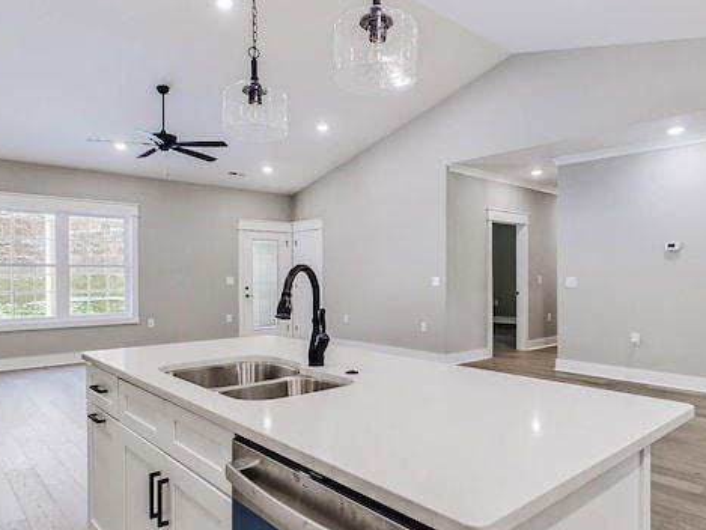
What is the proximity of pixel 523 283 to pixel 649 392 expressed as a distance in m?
2.99

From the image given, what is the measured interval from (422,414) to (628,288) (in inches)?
199

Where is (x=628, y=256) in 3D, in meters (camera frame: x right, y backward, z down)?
(3.00, -5.43, -0.09)

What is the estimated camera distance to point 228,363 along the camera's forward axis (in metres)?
2.08

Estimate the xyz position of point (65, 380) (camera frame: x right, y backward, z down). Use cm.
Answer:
(-324, -579, 129)

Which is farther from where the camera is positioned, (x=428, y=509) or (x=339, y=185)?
(x=339, y=185)

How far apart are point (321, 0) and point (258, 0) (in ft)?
1.74

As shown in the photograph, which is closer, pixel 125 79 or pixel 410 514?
pixel 410 514

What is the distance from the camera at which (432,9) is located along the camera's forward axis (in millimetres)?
4348

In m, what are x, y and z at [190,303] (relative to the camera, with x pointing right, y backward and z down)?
(-2.52, -7.90, 0.59)

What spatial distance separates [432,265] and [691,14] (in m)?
3.65

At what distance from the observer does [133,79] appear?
4.85m

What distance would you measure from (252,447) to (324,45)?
14.5ft

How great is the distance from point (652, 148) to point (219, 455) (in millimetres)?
5490

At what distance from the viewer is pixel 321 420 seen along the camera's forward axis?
1.20 meters

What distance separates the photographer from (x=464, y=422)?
1188 mm

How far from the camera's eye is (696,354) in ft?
16.2

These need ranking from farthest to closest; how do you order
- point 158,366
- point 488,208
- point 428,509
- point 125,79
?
point 488,208, point 125,79, point 158,366, point 428,509

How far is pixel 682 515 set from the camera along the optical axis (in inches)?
97.4

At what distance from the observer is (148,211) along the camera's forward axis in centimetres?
751

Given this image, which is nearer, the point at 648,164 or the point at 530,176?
the point at 648,164

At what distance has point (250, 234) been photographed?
8.55 meters

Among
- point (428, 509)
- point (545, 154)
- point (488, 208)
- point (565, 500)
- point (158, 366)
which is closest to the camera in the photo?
point (428, 509)
